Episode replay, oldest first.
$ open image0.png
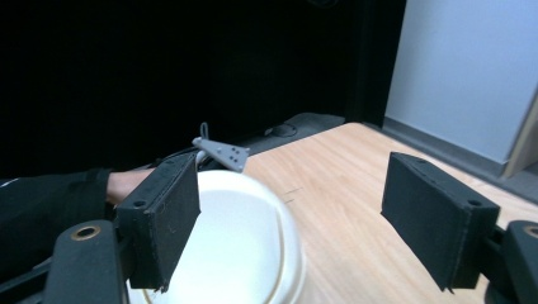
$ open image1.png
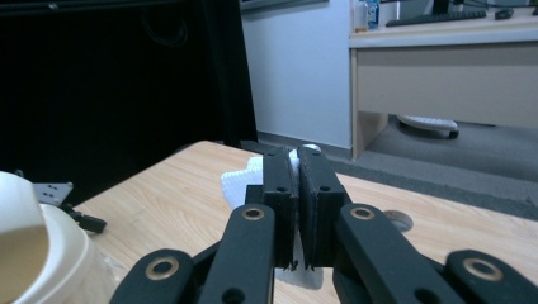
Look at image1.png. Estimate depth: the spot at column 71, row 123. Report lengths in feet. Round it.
Looks like 4 ft.

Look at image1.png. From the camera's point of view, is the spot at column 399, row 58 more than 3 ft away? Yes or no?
Yes.

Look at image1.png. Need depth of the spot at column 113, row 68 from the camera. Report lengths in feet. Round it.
Estimated at 4 ft.

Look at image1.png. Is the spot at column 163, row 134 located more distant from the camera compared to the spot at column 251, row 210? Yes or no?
Yes.

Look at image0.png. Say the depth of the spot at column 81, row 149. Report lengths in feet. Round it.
It's roughly 4 ft from the lens.

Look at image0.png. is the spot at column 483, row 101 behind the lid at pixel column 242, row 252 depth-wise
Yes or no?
Yes.

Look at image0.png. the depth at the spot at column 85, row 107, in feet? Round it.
The depth is 4 ft.

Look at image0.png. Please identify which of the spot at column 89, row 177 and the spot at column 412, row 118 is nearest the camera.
The spot at column 89, row 177 is closer to the camera.

